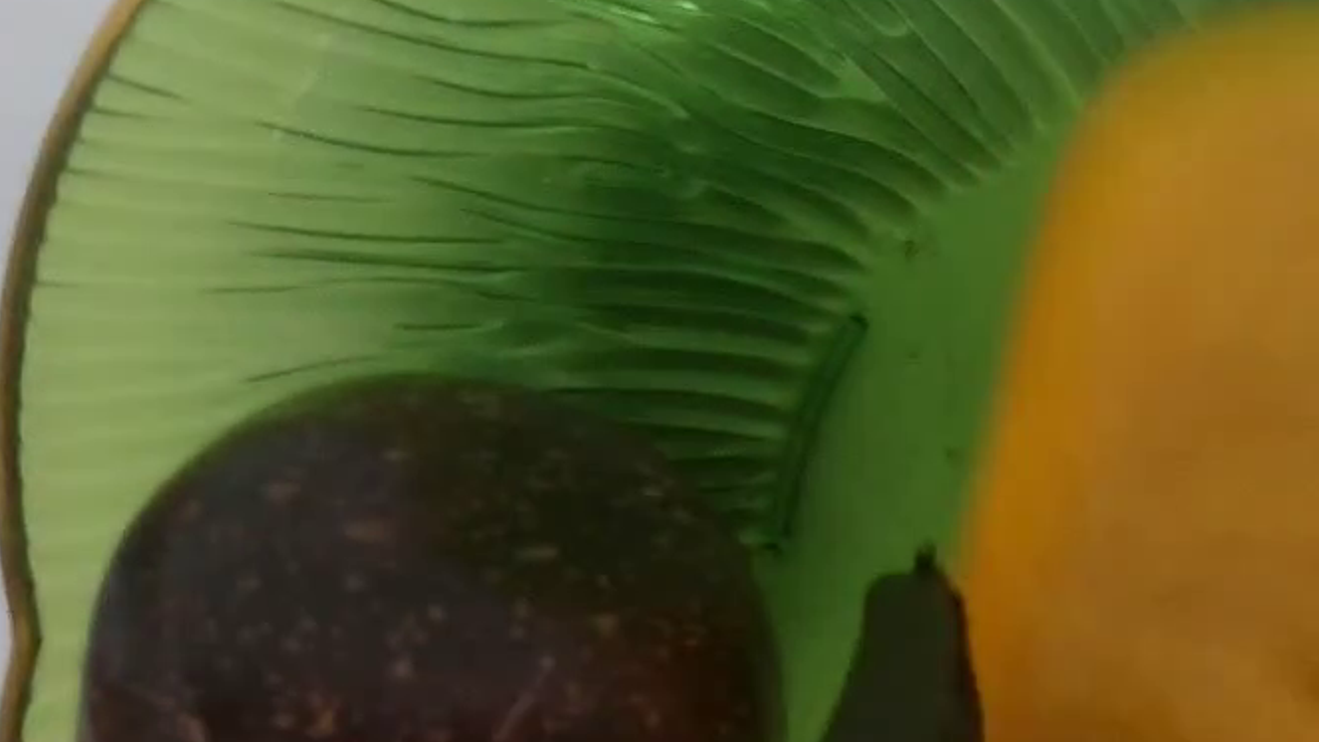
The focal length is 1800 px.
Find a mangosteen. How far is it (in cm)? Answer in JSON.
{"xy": [428, 681], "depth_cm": 15.3}
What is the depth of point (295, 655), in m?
0.153
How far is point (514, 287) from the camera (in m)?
0.201
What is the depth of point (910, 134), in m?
0.206
